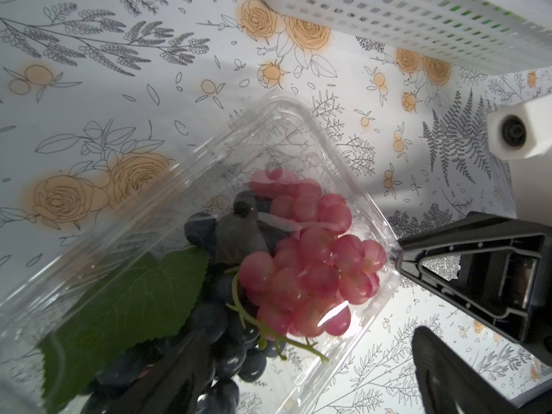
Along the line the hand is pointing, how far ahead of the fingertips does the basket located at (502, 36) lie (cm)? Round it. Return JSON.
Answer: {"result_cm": 15}
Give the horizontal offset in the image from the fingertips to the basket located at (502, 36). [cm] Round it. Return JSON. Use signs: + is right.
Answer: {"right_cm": 15}
